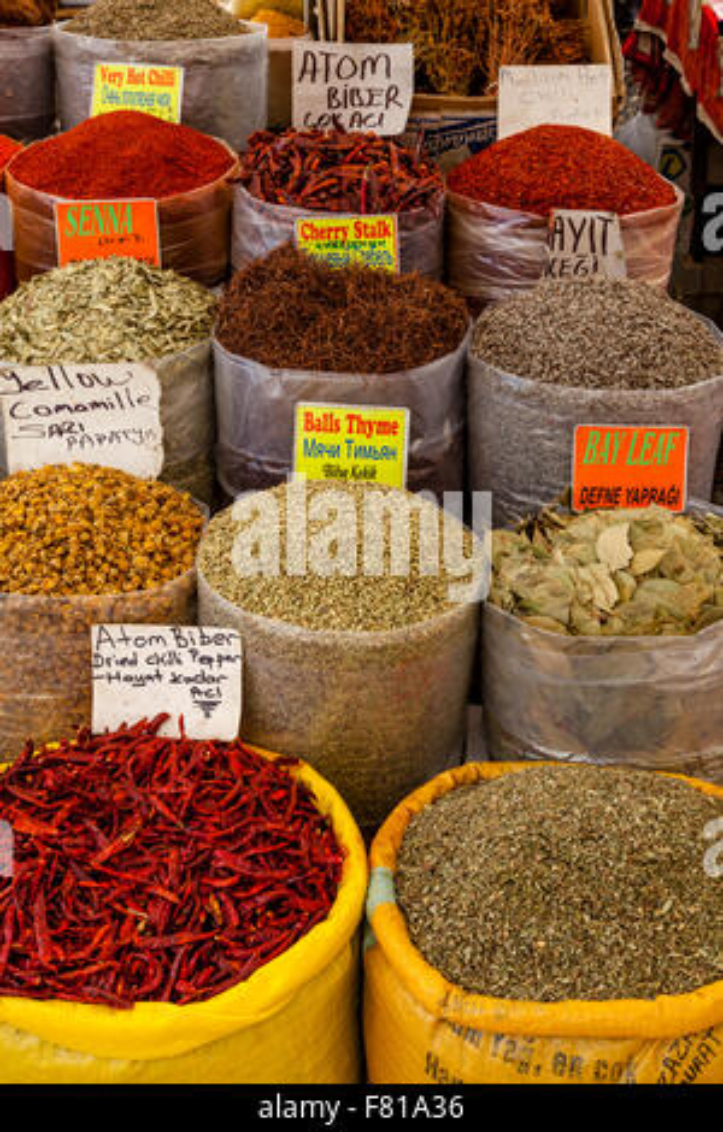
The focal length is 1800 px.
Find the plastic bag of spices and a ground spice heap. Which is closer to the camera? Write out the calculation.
Plastic bag of spices: at (283, 388), depth ≈ 280.8 cm
Ground spice heap: at (348, 559), depth ≈ 253.8 cm
Depths: 253.8 < 280.8
Closer: ground spice heap
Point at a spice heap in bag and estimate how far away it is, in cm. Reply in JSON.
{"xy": [338, 316], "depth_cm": 283.3}
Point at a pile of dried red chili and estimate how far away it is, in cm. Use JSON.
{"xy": [560, 174], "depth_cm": 325.8}
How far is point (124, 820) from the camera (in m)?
2.380
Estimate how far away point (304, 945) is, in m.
2.234
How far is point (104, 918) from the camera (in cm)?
225.8
